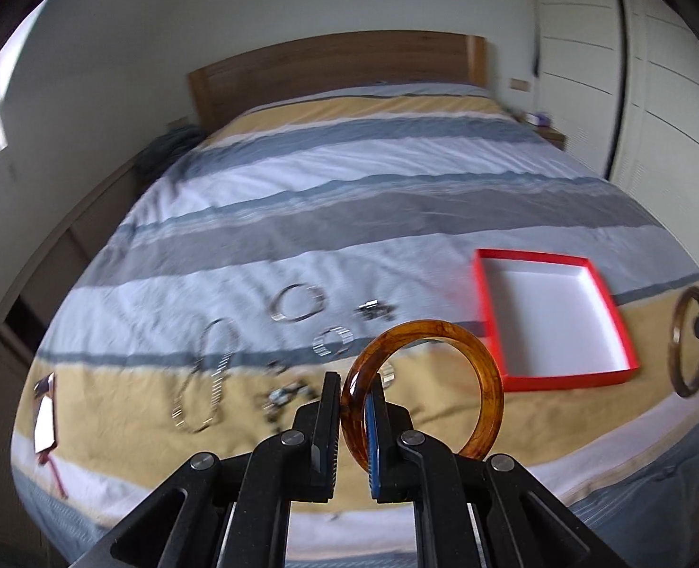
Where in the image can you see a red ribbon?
[57,478]

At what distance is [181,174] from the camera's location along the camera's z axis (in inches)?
37.82

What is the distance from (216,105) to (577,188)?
6.158ft

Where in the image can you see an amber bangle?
(482, 376)

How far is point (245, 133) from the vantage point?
3.894 ft

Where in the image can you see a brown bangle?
(677, 342)

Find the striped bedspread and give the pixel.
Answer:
[345,196]

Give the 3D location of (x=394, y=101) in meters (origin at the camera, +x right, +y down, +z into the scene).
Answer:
(0.218, -0.900, 1.219)

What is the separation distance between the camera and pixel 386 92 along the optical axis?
126.5cm

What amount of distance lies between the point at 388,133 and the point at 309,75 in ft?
2.973

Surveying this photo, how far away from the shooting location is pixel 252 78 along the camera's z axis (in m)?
1.358

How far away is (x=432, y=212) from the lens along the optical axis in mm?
517

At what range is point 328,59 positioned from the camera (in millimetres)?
1329

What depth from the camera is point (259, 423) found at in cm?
27.6

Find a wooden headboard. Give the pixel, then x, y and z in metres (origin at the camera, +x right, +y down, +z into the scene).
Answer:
(336, 73), at (-0.077, -1.245, 1.393)

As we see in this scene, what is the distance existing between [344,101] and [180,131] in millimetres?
1086

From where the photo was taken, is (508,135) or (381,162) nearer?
(381,162)

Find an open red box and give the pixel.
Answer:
(492, 306)

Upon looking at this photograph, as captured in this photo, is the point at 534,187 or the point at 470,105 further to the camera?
the point at 470,105

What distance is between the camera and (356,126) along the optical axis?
104.7 cm

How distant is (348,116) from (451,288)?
1.120m

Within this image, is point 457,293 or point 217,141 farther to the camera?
point 217,141

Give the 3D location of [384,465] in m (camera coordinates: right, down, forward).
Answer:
(0.009, 0.047, 0.065)
